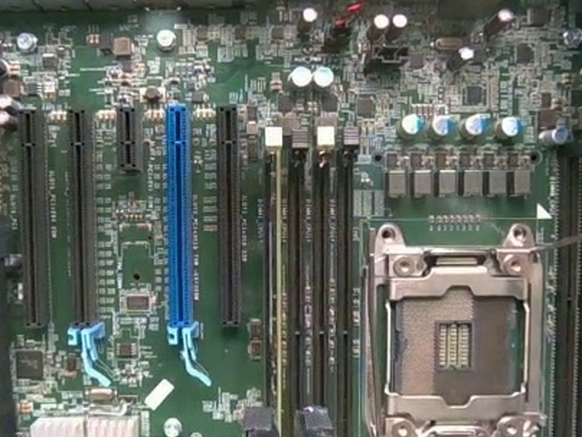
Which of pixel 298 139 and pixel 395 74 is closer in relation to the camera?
pixel 298 139

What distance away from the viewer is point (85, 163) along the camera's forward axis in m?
0.228

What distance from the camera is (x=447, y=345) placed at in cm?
24.6

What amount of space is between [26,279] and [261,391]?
0.110 metres

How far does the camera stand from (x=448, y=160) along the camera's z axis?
0.248m

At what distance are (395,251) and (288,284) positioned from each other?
4.7 cm

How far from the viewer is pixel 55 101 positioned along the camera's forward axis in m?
0.234

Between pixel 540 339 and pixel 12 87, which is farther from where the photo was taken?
pixel 540 339

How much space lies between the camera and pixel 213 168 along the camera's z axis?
240 millimetres

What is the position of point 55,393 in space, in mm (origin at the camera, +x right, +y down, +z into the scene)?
(-102, 76, 234)

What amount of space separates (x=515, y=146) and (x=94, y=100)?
0.588ft

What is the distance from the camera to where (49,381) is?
23.4 cm

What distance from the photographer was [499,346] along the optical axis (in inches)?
9.73

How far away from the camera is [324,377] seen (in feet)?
0.791

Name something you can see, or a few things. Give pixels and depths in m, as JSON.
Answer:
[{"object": "motherboard", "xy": [127, 271], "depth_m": 0.237}, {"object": "open processor socket", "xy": [454, 338], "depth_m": 0.246}]

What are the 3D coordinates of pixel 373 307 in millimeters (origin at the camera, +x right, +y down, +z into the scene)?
(34, 38, 240)

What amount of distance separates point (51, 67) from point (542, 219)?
0.717 feet

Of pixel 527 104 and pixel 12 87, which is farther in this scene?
pixel 527 104
